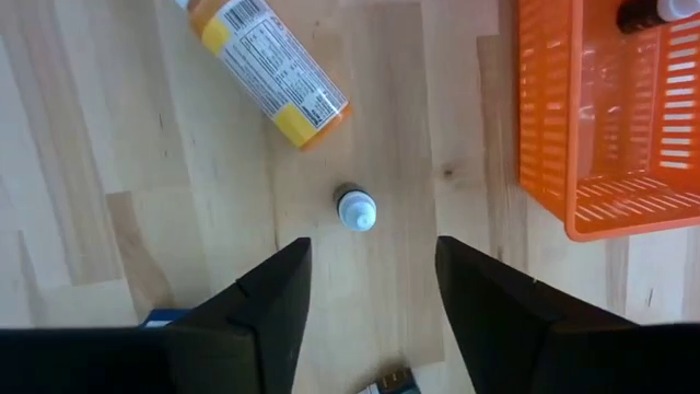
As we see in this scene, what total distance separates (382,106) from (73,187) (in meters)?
0.168

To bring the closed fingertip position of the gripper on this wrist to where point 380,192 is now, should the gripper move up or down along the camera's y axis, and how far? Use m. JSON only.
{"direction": "up", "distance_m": 0.020}

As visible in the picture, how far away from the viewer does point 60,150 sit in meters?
0.179

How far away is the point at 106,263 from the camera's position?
0.193 metres

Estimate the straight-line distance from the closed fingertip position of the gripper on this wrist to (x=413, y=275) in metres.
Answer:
0.116

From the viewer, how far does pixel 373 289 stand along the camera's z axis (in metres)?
0.216

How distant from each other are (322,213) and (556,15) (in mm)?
147

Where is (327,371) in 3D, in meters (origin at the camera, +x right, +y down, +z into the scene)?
(-0.013, 0.111, 0.223)

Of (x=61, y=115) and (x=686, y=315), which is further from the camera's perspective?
(x=686, y=315)

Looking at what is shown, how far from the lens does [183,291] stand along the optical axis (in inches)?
7.93

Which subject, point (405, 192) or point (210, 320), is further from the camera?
point (405, 192)

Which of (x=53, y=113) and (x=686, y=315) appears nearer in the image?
(x=53, y=113)

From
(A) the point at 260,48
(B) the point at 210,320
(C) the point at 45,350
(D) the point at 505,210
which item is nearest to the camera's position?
(C) the point at 45,350

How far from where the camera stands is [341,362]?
0.223 metres

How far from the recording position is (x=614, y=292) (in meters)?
0.238

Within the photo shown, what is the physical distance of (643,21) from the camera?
188 millimetres

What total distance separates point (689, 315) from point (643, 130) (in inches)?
5.63

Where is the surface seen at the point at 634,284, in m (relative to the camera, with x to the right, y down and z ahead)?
(0.195, 0.061, 0.239)

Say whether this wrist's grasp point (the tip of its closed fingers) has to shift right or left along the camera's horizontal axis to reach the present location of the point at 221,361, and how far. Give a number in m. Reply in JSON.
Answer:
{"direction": "left", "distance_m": 0.027}

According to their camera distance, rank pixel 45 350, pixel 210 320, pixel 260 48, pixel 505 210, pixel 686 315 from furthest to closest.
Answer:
pixel 686 315
pixel 505 210
pixel 260 48
pixel 210 320
pixel 45 350

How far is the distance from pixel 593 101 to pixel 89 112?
277mm

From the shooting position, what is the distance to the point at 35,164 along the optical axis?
0.588ft

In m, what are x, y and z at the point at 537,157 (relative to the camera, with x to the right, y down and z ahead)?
(0.099, -0.020, 0.185)

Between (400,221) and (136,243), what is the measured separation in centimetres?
14.8

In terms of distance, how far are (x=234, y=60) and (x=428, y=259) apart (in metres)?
0.152

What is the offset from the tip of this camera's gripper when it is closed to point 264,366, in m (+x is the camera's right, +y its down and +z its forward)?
(-0.025, 0.012, -0.046)

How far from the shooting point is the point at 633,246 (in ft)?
0.763
